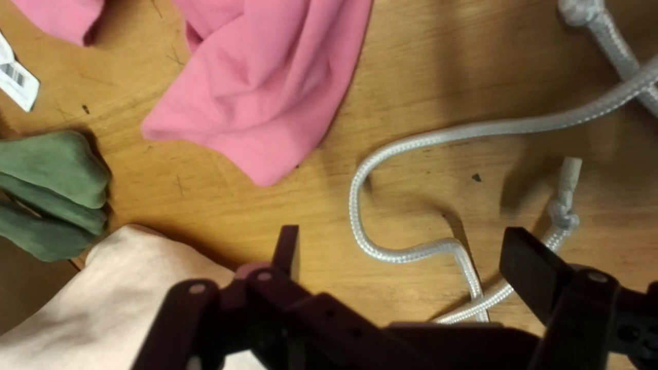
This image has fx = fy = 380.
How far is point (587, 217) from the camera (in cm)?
16.9
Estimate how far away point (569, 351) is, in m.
0.08
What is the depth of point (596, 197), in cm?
16.3
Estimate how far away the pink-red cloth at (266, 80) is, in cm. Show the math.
Actual size ≈ 6.7 cm
Edges: (189, 61), (341, 99)
Size in the image = √((341 - 189)² + (99 - 61)²) = 157 px
Distance = focal length · actual size / size in the image = 380 · 6.7 / 157 = 16.2 cm
